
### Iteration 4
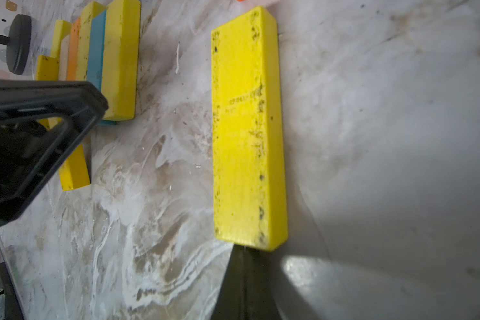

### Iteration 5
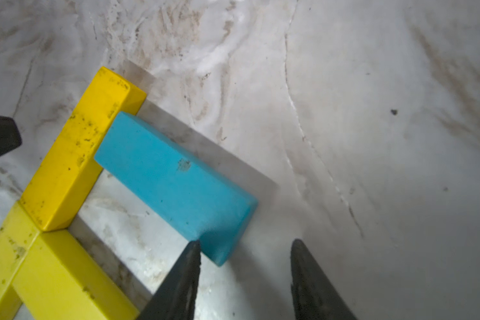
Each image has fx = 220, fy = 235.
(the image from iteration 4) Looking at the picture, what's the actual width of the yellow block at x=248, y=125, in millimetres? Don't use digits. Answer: Thirty-one millimetres.
